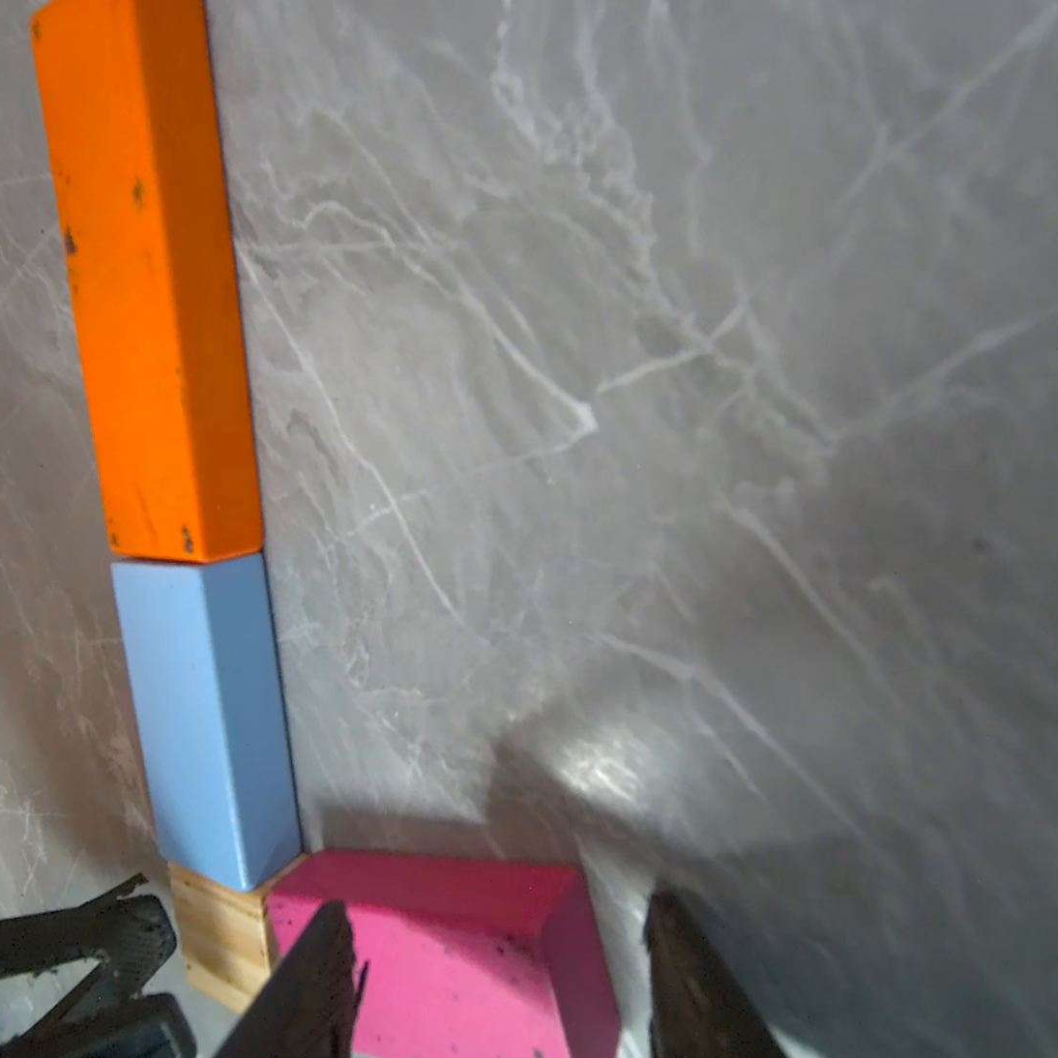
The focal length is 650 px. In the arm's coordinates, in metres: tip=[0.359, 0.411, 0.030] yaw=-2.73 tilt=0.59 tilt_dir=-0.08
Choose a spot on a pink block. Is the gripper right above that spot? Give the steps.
Pink block: pixel (456, 963)
Spot straight below the gripper: (506, 937)
Offset right in the image ~ -0.009 m
Offset up in the image ~ -0.007 m
Image right, in the arm's axes = (cos(yaw), sin(yaw)) = (cos(-2.73), sin(-2.73)) = (-0.916, -0.400)
Image up, in the arm's axes = (-sin(yaw), cos(yaw)) = (0.400, -0.916)
Move = offset right * image right + offset up * image up = -0.009 * (-0.916, -0.400) + (-0.007) * (0.400, -0.916) = (0.005, 0.010) m
New position = tip + move = (0.359, 0.411) + (0.005, 0.010) = (0.364, 0.421) m
Distance to move = sqrt(0.005**2 + 0.010**2) = 0.011 m
Lined up (within 0.02 m)? 0.011 < 0.02, so yes
